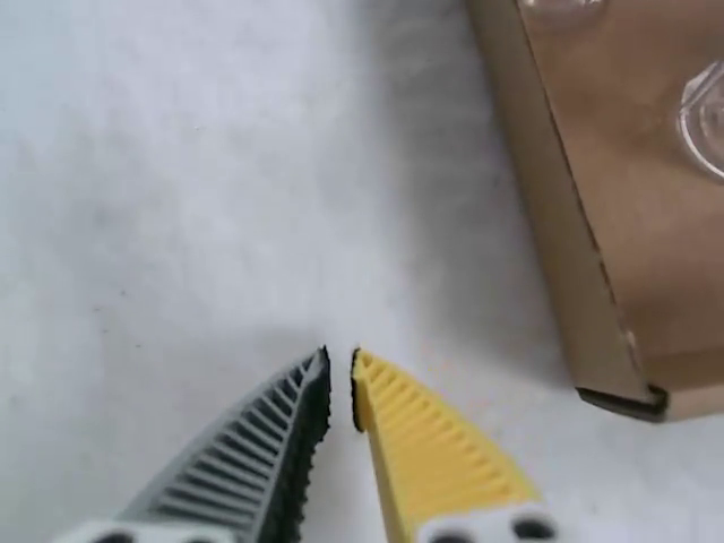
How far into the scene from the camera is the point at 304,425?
0.108 m

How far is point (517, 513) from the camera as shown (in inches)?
3.11

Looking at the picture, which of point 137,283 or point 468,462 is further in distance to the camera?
point 137,283

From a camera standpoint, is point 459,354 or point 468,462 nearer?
point 468,462

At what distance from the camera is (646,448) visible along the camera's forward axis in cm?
14.9

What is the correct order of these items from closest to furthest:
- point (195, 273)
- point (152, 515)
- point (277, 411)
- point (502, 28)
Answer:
point (152, 515)
point (277, 411)
point (502, 28)
point (195, 273)

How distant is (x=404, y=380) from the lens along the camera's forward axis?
0.117m

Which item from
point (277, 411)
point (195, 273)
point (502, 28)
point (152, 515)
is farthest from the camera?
point (195, 273)

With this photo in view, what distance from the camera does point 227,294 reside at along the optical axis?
0.167 metres

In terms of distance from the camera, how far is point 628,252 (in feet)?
0.520

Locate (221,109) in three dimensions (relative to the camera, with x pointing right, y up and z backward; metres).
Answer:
(-0.049, 0.057, -0.179)

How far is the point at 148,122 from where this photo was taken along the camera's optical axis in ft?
0.591

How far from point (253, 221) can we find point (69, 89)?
0.085 metres

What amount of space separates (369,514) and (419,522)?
7.9 cm

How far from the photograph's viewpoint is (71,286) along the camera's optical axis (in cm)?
17.1

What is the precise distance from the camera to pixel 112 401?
0.536 feet

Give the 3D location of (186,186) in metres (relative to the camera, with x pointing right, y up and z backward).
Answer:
(-0.060, 0.029, -0.175)

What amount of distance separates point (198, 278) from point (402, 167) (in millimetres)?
77

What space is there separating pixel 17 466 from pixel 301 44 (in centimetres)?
16.8

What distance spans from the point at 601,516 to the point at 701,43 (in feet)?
0.500

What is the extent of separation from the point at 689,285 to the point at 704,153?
0.043 m

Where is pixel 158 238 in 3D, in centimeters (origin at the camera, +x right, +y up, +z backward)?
(-6.9, 1.1, -17.2)

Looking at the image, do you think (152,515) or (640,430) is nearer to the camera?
(152,515)
